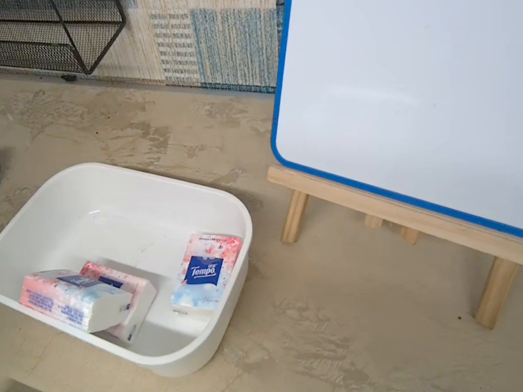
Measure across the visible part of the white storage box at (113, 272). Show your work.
True size ≈ 17.0 cm
Endpoints: (85, 340), (155, 175)
Size in pixels = √((155 - 85)² + (340 - 175)²) = 179 px
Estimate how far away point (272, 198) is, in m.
0.452
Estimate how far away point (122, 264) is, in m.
0.422
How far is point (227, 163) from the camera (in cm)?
50.0
